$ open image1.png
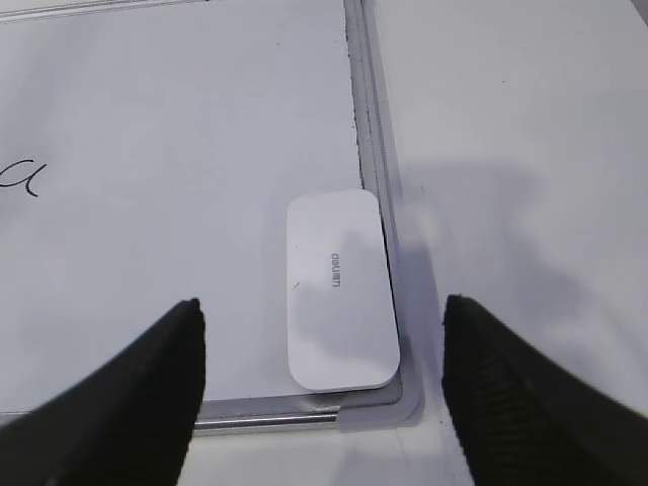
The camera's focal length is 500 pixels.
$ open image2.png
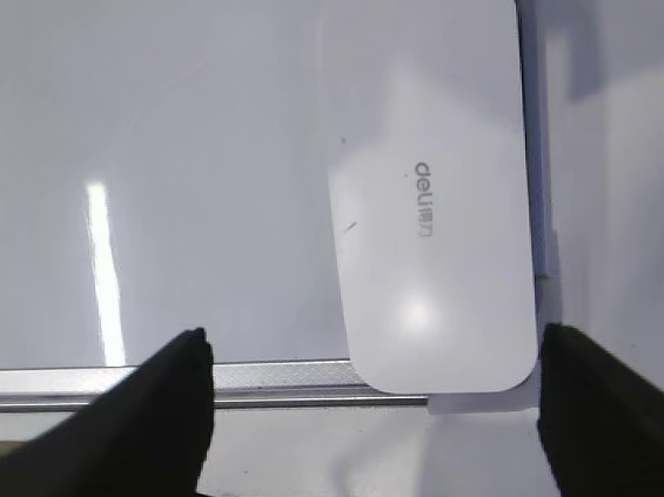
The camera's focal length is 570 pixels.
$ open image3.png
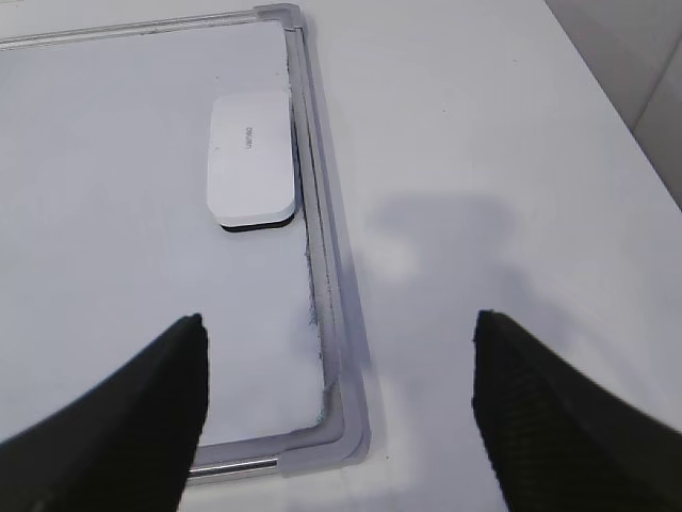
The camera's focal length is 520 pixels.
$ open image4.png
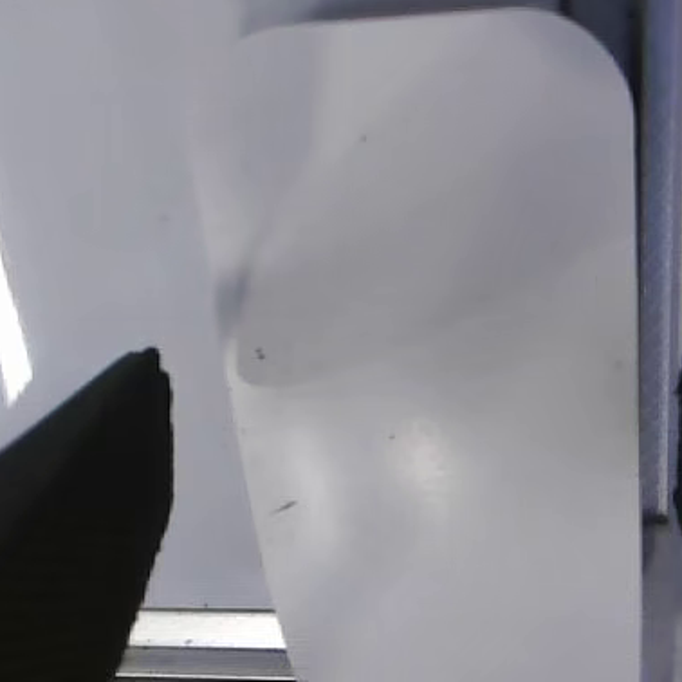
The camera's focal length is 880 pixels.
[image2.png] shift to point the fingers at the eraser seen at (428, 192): 1.8 cm right and 1.4 cm up
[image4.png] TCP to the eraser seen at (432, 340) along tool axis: 1.1 cm
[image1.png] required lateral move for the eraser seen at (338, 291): right
